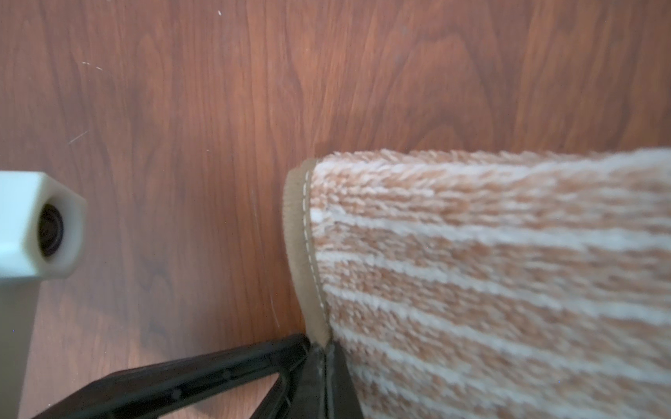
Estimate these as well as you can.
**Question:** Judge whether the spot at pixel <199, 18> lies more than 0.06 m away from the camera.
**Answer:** yes

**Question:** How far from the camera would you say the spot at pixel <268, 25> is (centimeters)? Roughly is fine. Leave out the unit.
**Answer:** 11

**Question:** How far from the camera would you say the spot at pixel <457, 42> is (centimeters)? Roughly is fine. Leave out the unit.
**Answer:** 8

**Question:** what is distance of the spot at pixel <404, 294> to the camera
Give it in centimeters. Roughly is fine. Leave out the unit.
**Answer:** 9

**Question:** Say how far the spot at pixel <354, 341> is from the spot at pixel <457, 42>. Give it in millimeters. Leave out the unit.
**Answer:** 98

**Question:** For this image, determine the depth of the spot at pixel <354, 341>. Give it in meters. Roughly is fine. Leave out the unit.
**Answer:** 0.09

